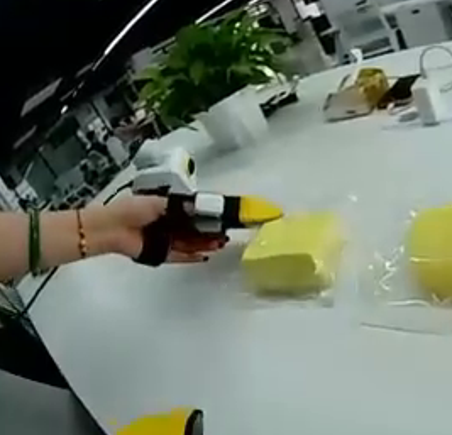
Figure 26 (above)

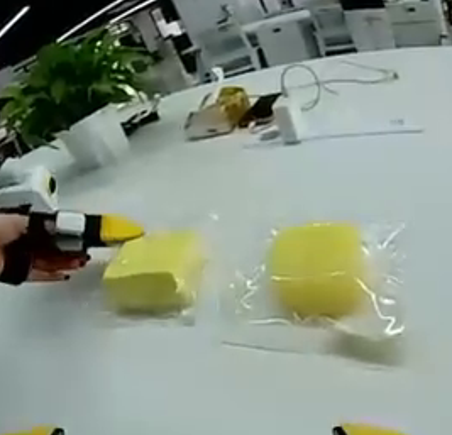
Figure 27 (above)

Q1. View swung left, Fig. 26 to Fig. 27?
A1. no

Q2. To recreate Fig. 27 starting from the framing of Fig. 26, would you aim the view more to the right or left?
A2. right

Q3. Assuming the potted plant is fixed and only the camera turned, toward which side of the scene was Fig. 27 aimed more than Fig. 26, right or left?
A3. right

